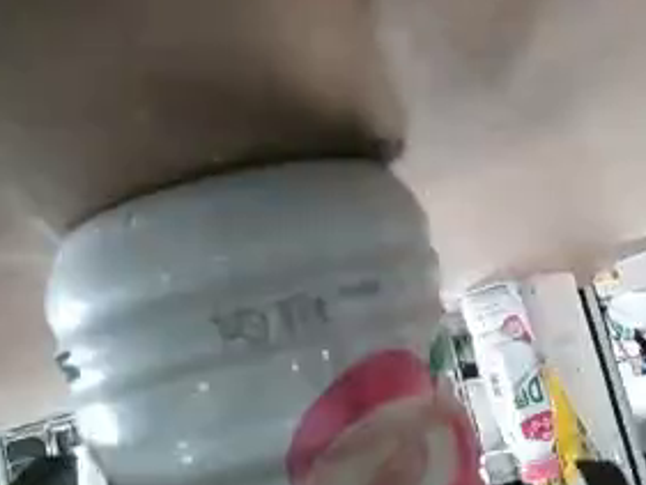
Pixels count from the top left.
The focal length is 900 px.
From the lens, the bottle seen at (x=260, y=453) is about 4.8 inches away.
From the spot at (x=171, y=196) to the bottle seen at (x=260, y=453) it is 1.4 inches.
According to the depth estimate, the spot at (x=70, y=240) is 5.3 inches from the camera.
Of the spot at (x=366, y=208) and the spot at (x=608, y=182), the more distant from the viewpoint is the spot at (x=608, y=182).
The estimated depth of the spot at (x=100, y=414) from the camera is 5.0 inches.
